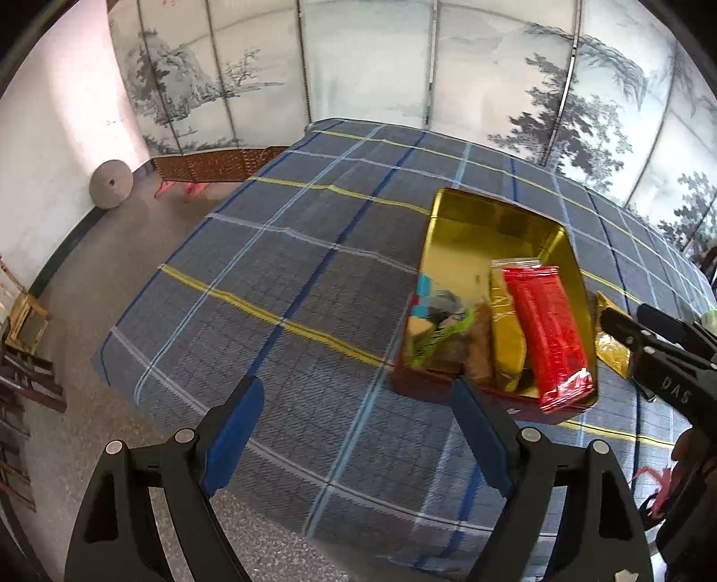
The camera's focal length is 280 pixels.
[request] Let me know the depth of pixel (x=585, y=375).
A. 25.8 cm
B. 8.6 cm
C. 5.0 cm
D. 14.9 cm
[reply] D.
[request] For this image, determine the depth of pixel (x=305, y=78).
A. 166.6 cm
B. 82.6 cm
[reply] B.
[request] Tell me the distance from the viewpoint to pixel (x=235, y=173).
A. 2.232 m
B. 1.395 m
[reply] B.
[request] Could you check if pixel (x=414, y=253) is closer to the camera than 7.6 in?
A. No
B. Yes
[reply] A.
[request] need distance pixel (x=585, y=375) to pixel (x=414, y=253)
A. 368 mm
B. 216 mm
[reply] B.
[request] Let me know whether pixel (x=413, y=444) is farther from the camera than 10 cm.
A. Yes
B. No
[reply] A.
